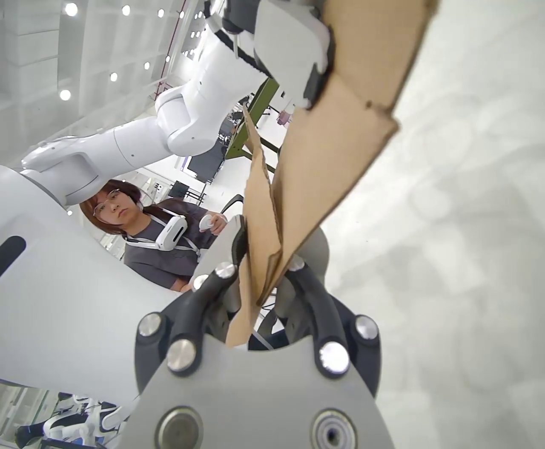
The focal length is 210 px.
The spot at pixel column 201, row 190 has a depth from the camera of 5.61 metres.
The spot at pixel column 229, row 356 has a depth from the camera of 0.06 metres.
The spot at pixel column 474, row 305 has a depth from the camera of 0.17 metres.
